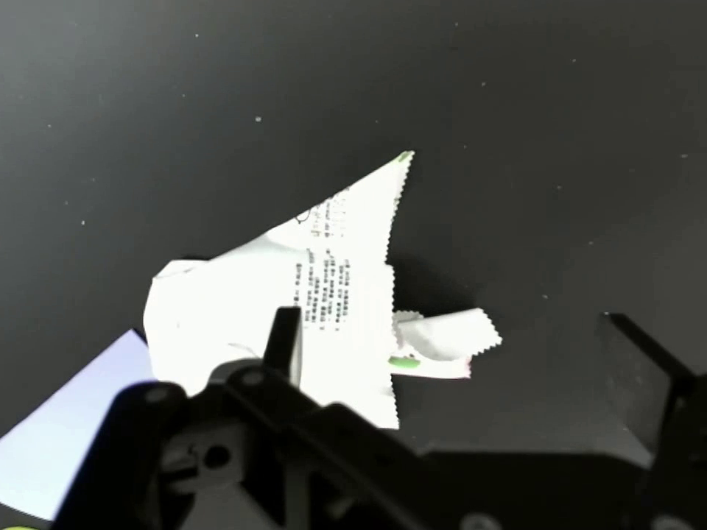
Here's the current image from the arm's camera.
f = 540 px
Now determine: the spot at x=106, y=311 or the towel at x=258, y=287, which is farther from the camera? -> The spot at x=106, y=311
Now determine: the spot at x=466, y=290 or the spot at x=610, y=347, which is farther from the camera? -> The spot at x=466, y=290
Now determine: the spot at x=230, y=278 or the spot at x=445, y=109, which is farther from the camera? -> The spot at x=230, y=278
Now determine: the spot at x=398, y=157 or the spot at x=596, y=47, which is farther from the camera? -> The spot at x=398, y=157
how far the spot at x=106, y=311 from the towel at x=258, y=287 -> 11.0 centimetres
